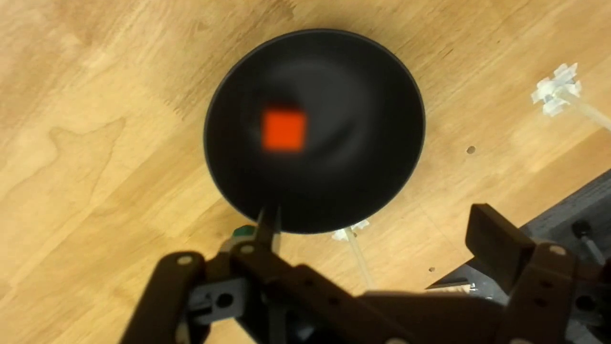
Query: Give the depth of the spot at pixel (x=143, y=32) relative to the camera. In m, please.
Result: 0.269 meters
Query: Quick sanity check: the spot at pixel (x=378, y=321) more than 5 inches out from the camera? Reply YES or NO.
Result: NO
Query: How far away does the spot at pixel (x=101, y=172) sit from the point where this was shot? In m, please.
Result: 0.321 meters
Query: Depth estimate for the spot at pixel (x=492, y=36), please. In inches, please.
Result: 12.3 inches
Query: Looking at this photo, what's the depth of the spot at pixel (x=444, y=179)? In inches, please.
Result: 15.2 inches
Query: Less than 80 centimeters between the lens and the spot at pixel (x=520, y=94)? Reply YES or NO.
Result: YES
